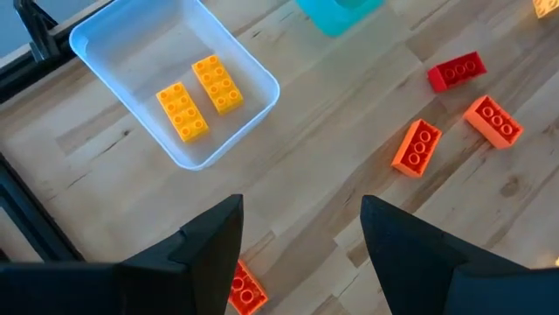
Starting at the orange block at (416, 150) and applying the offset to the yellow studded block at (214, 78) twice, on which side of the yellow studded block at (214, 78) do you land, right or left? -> Left
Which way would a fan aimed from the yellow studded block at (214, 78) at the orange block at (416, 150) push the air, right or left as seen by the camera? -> Right
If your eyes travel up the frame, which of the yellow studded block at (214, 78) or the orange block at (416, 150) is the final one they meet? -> The yellow studded block
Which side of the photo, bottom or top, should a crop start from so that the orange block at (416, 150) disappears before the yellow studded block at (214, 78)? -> Bottom
